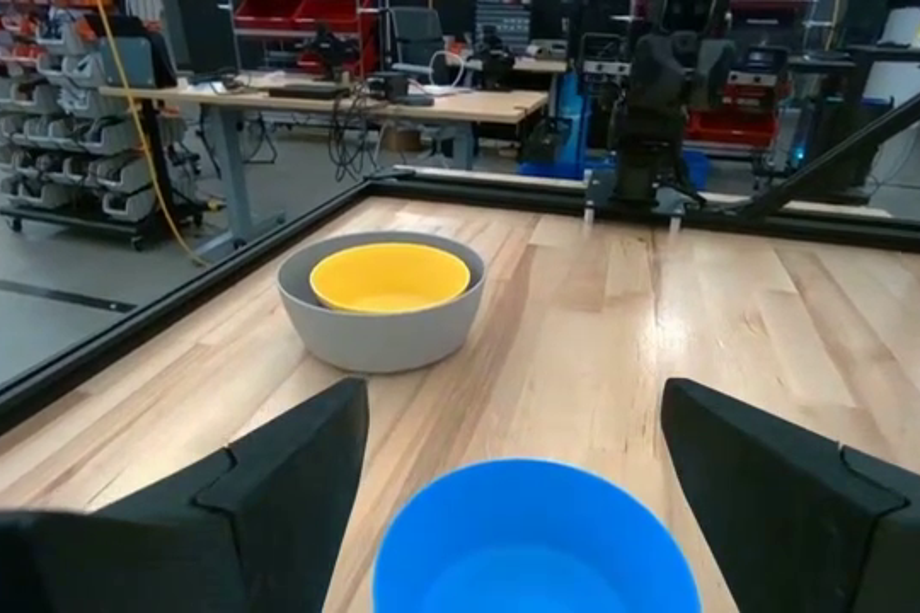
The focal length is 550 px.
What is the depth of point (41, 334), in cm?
205.2
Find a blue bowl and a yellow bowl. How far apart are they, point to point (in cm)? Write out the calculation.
Blue bowl: at (520, 537), depth ≈ 26.5 cm
Yellow bowl: at (384, 278), depth ≈ 47.2 cm
Difference across the image ≈ 16.8 cm
Depth difference = 47.2 - 26.5 = 20.7 cm
Distance = √(difference across the image² + depth difference²) = √(16.8² + 20.7²) = 26.7 cm
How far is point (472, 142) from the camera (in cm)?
229.4
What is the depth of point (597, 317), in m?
0.481
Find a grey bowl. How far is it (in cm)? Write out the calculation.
Location: (368, 343)
Opposite edges: (283, 302), (479, 302)
Size in pixels = 479 - 283 = 196 px
Actual size ≈ 13.6 cm
Depth = focal length · actual size / size in pixels = 550 · 13.6 / 196 = 38.2 cm
